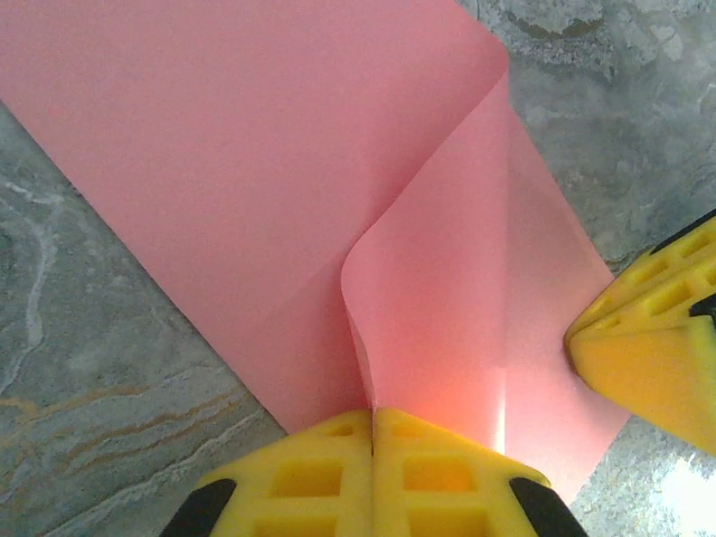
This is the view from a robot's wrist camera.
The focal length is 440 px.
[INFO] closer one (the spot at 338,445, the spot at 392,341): the spot at 338,445
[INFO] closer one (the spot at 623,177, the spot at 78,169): the spot at 78,169
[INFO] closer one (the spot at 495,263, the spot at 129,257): the spot at 129,257
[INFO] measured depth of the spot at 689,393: 9.2 cm
